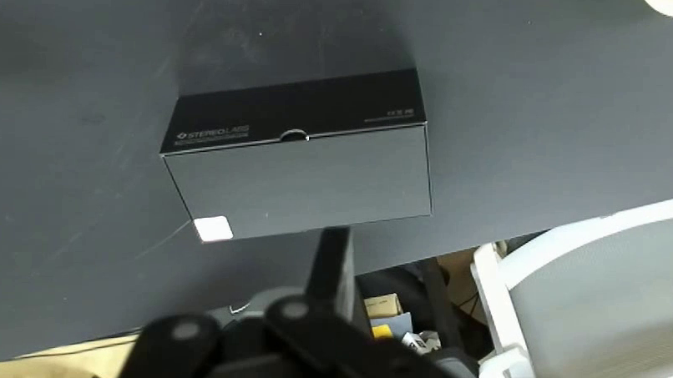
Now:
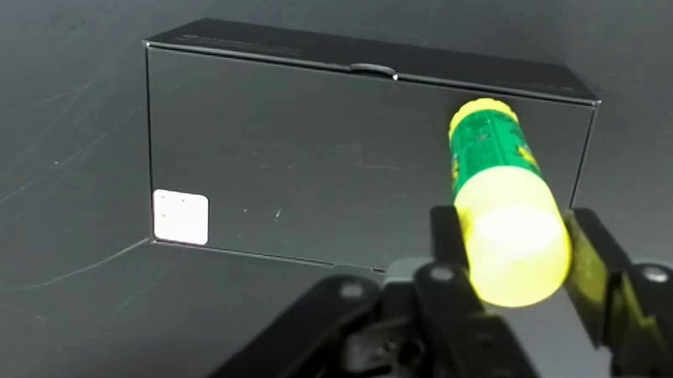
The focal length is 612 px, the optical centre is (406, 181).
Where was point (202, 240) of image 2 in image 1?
[229, 236]
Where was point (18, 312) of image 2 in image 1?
[126, 276]
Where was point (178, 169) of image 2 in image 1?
[204, 209]
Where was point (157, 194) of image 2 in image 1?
[195, 221]
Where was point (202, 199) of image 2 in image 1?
[222, 217]
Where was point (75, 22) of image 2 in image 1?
[98, 119]
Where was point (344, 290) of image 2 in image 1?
on the gripper
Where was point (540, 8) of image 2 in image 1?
[389, 40]
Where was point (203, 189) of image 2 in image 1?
[221, 213]
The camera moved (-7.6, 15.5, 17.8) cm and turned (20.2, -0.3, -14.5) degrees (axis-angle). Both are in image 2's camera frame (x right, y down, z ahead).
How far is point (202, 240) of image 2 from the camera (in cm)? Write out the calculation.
In image 1: (229, 236)
Lens distortion: small
Corrected for the turn = (229, 236) rotated by (-20.2, 0.3, 14.5) degrees = (180, 415)
Parallax in y = 415 - 240 = 175 px
Pixels from centre = 415 - 181 = 234 px
Depth = (focal length × move down - pixels from centre × move ahead) / parallax = (612 × 15.5 - 234 × 17.8) / 175 = (9486 - 4165.2) / 175 = 5320.8 / 175 = 30.4 cm
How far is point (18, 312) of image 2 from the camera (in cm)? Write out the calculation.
In image 1: (126, 276)
Lens distortion: small
Corrected for the turn = (126, 276) rotated by (-20.2, 0.3, 14.5) degrees = (56, 431)
Parallax in y = 431 - 312 = 119 px
Pixels from centre = 431 - 181 = 250 px
Depth = (focal length × move down - pixels from centre × move ahead) / parallax = (612 × 15.5 - 250 × 17.8) / 119 = (9486 - 4450) / 119 = 5036 / 119 = 42.3 cm
